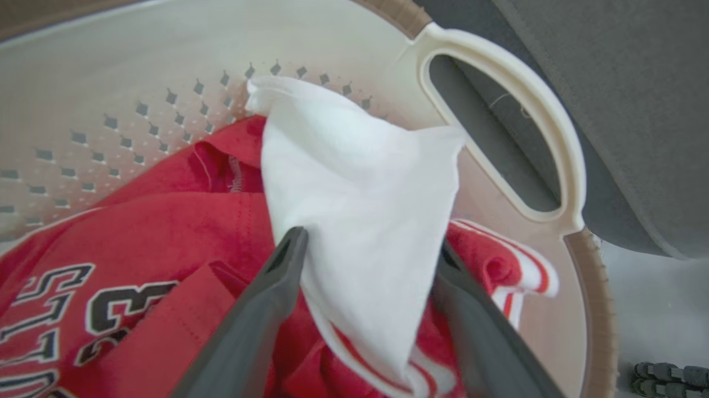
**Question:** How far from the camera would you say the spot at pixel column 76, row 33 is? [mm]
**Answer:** 85 millimeters.

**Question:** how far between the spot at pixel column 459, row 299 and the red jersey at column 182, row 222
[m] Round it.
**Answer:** 0.13 meters.

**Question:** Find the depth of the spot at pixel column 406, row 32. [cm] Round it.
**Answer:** 12 centimeters.

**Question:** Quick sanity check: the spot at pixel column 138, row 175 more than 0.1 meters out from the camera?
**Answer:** Yes.

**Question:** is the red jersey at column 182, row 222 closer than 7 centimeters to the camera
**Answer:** No.

